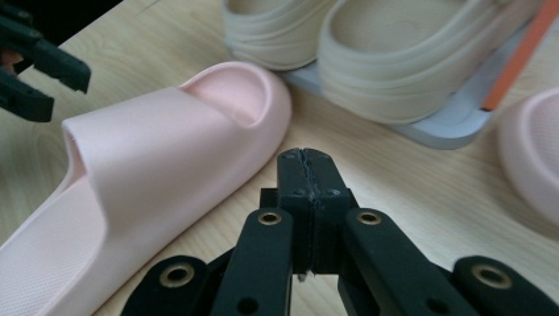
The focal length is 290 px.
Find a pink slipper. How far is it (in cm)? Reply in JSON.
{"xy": [168, 148], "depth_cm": 16.5}
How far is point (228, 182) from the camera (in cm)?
19.2
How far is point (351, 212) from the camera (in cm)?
7.6
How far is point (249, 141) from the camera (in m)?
0.189
